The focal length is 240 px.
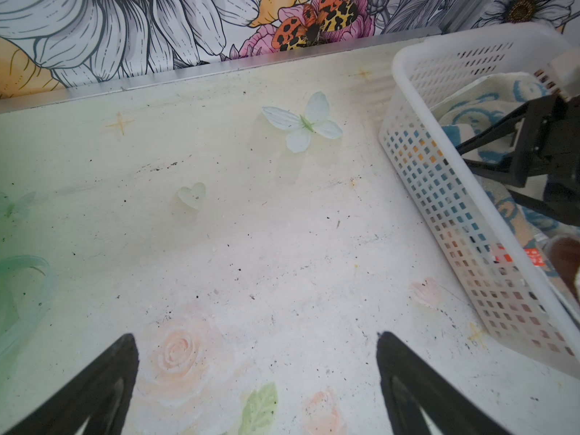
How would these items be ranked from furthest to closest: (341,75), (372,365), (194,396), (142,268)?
(341,75) → (372,365) → (142,268) → (194,396)

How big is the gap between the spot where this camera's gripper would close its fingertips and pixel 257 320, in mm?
172

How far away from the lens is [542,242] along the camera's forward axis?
29.0 centimetres

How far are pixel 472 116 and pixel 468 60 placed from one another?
2.76 inches

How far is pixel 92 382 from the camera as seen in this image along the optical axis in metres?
0.065

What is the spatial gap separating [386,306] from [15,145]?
47.1 centimetres

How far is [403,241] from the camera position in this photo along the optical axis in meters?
0.328

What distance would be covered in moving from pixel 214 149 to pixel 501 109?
14.11 inches

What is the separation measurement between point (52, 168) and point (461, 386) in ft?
1.662

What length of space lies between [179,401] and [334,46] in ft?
1.737

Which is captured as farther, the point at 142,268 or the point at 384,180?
the point at 384,180

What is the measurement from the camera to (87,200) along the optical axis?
0.252 meters

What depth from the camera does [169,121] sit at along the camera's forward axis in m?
0.306

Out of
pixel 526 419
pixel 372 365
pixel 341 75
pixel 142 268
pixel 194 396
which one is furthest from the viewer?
pixel 341 75

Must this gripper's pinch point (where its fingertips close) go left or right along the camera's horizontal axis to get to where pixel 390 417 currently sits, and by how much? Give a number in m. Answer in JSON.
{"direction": "right", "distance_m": 0.048}

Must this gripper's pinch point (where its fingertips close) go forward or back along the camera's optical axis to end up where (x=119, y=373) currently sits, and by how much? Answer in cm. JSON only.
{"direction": "back", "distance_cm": 1.7}

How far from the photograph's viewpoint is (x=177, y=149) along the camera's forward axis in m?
0.296

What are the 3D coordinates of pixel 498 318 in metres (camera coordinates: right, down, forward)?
(0.209, 0.095, 0.282)

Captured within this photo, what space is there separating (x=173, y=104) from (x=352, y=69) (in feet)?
0.953

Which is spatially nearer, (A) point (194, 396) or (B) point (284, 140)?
(A) point (194, 396)

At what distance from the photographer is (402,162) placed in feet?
1.086

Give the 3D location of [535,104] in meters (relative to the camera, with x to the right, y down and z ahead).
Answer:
(0.196, -0.086, 0.223)

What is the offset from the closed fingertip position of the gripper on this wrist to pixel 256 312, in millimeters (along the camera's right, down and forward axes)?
(-24, 45, 164)

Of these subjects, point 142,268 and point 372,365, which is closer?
point 142,268

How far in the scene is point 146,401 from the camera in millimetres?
212

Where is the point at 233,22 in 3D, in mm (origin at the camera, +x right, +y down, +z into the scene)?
(-83, -265, 338)

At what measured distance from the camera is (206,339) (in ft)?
0.785
